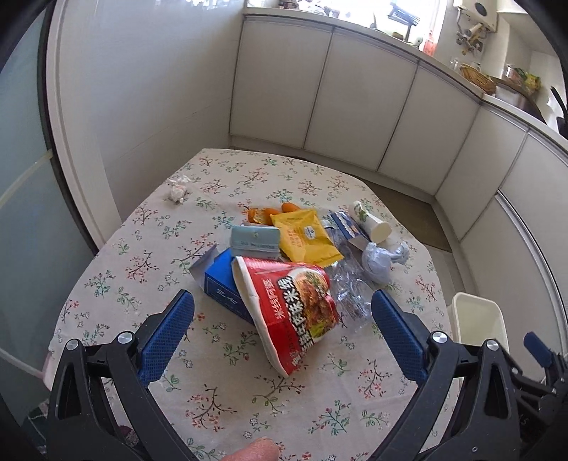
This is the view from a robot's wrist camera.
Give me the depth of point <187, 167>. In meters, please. 0.468 m
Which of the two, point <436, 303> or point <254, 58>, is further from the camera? point <254, 58>
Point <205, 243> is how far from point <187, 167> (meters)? 0.246 m
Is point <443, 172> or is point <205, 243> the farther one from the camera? point <443, 172>
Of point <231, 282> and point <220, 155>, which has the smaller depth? point <231, 282>
